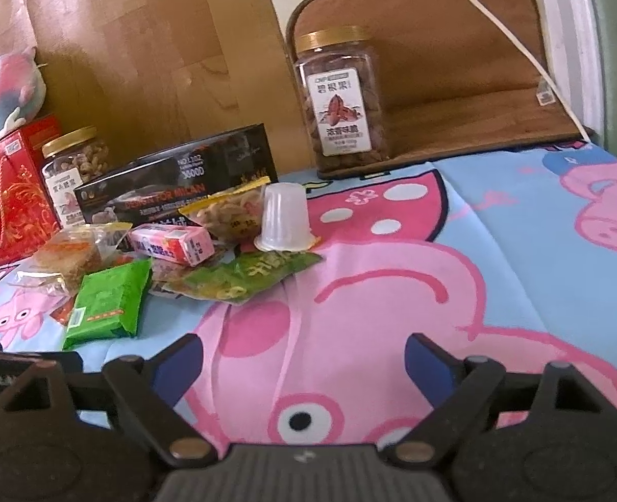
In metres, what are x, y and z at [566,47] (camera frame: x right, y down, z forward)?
(0.376, -0.294, 0.399)

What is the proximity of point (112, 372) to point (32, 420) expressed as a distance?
27mm

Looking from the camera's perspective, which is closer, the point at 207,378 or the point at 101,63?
the point at 207,378

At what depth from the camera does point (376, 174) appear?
39.7 centimetres

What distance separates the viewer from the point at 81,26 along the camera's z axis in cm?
45.7

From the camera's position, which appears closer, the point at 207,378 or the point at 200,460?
the point at 200,460

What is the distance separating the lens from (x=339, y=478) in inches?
1.98

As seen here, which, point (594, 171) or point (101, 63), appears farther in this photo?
point (101, 63)

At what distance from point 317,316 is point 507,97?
0.466 metres

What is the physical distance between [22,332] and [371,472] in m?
0.361

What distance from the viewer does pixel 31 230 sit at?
0.487 meters

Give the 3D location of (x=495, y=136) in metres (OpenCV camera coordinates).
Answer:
(0.230, -0.139, 0.411)

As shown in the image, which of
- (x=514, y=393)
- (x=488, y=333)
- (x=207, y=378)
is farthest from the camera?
(x=207, y=378)

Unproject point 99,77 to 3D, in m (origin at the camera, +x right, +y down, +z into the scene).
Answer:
(-0.337, -0.281, 0.503)

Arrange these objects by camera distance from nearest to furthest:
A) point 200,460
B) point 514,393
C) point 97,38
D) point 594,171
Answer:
point 200,460
point 514,393
point 594,171
point 97,38

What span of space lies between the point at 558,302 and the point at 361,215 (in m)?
0.180

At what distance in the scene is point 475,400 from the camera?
70 mm

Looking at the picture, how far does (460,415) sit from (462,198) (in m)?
0.260

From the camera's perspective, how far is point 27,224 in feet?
1.578

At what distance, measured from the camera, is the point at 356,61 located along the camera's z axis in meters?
0.383

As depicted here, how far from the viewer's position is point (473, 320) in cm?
17.6

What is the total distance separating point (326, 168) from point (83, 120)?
1.410 ft

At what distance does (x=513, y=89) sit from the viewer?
18.43 inches
